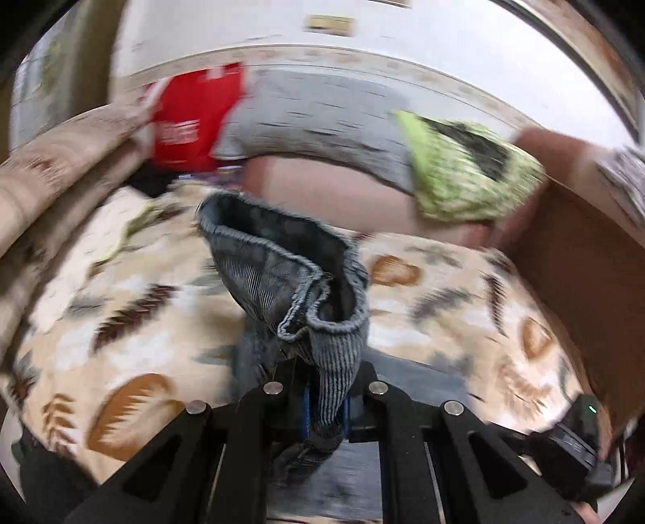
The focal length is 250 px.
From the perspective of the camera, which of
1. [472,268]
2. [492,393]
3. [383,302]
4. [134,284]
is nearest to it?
[492,393]

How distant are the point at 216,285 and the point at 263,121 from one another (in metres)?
0.479

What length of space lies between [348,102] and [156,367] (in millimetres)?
763

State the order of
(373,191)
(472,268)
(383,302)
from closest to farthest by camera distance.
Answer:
(383,302), (472,268), (373,191)

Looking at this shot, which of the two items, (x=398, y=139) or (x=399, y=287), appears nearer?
(x=399, y=287)

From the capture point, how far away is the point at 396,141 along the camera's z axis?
1.892ft

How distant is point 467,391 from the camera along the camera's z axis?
0.276 meters

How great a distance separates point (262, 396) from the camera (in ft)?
0.242

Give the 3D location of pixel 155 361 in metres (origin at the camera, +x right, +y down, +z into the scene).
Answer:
(-0.212, 0.108, 0.252)

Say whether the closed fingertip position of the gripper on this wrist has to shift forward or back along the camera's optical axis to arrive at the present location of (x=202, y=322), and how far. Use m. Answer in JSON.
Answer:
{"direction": "forward", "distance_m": 0.191}

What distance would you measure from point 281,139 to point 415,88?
1.748 feet

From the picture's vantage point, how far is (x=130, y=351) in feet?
0.815

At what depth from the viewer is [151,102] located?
45.6 centimetres

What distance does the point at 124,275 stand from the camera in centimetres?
30.2

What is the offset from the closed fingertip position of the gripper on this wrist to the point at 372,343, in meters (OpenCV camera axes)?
(0.074, 0.060, 0.211)

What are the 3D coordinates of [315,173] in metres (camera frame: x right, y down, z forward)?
(-0.016, -0.286, 0.645)

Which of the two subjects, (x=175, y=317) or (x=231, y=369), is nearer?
(x=231, y=369)

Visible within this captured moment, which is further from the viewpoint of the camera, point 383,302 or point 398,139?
point 398,139

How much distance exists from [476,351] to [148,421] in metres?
0.458

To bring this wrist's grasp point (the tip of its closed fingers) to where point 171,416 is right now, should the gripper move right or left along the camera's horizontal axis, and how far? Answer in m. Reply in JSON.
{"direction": "left", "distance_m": 0.163}

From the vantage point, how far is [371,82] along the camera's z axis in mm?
628

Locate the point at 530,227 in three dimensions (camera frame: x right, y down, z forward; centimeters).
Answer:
(72.2, -17.2, 61.4)

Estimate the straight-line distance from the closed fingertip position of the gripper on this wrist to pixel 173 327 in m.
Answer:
0.274

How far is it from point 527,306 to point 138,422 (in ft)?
2.559

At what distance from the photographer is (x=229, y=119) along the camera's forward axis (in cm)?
57.8

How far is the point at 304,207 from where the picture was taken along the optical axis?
675 millimetres

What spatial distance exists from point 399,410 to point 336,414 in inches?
0.97
